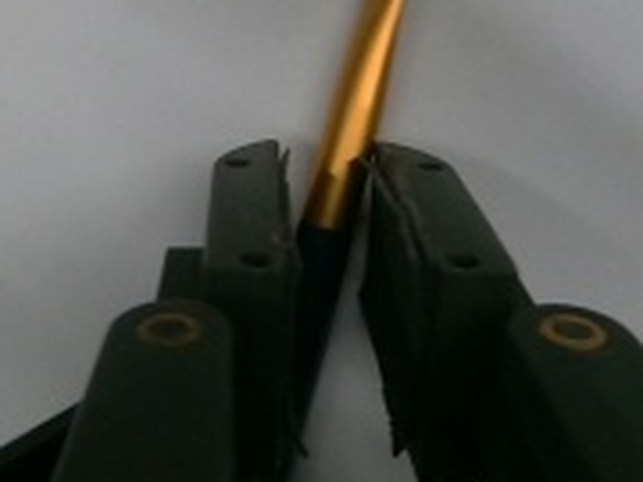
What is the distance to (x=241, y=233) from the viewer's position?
0.253 ft

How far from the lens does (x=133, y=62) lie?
106 millimetres

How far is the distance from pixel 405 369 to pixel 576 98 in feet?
0.179

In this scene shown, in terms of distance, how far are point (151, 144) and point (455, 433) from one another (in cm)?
5.7

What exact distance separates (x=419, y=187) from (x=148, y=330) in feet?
0.113

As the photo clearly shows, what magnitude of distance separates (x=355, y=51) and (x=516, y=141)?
0.087 feet

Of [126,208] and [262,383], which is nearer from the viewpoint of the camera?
[262,383]

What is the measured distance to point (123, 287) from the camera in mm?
110

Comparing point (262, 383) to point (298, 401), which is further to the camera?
point (298, 401)

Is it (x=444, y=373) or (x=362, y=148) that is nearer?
(x=444, y=373)

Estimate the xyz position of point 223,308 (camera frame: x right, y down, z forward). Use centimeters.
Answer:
(-0.9, 0.6, 7.2)

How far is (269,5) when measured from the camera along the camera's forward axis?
107mm

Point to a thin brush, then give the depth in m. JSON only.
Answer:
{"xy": [359, 91], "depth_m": 0.108}

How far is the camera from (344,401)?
11.5cm

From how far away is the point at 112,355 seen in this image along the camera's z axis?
0.065 metres

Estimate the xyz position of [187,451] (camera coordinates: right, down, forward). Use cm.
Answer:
(-1.0, 1.5, 5.6)

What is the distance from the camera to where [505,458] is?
0.075 meters

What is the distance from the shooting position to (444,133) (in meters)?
0.112
